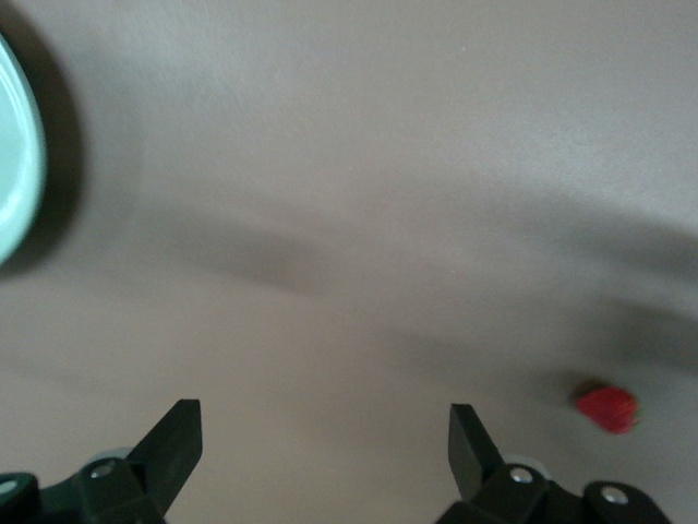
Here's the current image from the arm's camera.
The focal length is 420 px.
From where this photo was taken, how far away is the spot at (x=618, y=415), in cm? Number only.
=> 27.3
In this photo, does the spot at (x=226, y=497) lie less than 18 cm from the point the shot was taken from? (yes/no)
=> No
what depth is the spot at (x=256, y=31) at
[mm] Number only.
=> 236
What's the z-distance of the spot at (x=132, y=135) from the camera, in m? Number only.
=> 0.254
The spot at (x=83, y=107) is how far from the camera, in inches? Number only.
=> 9.8
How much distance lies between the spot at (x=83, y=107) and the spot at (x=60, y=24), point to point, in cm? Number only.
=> 4.4
